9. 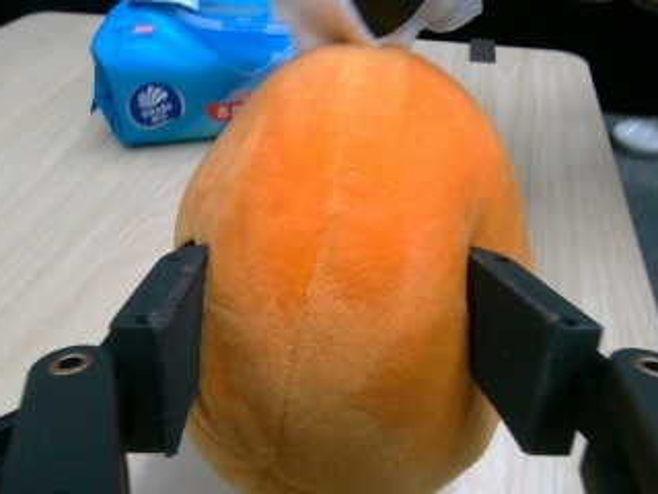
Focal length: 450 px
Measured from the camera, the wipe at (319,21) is one hundred twenty-three millimetres away.
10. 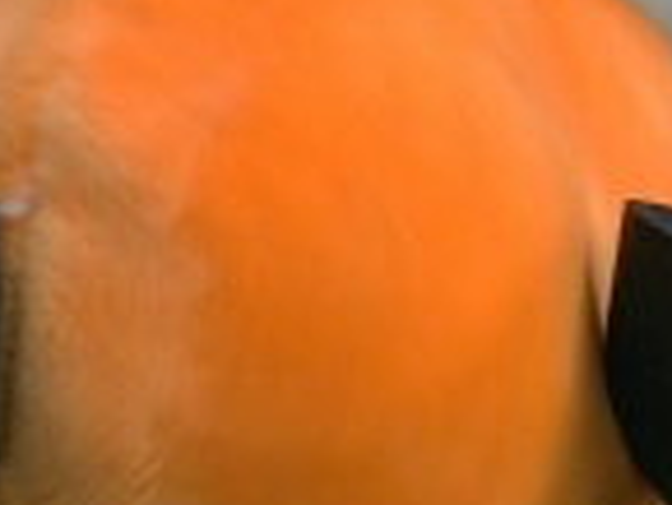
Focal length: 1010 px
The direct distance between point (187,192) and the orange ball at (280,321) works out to thirteen millimetres.
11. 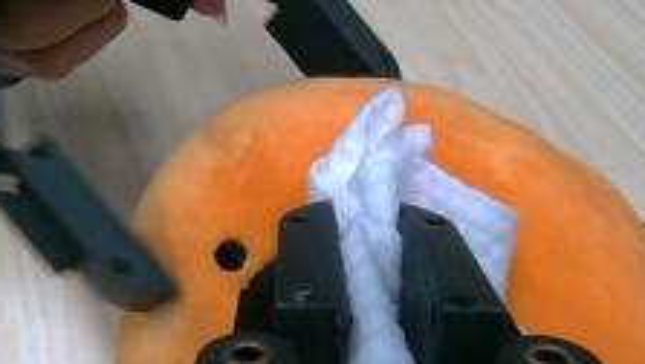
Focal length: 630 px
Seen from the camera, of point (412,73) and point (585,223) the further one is point (412,73).
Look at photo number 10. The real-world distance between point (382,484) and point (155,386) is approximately twenty millimetres.
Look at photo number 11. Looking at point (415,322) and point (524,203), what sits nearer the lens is point (415,322).
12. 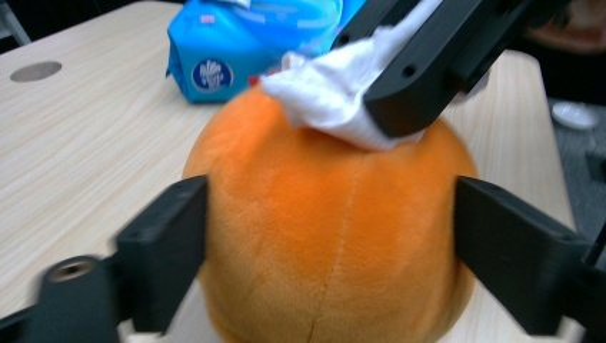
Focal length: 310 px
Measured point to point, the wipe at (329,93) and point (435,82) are twenty-six millimetres apart.
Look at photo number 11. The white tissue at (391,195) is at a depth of one hundred millimetres.
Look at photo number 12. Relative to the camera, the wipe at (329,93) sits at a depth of seventy-five millimetres.
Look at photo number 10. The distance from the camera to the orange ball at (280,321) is eighty-two millimetres.
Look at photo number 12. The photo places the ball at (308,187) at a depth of eighty-five millimetres.
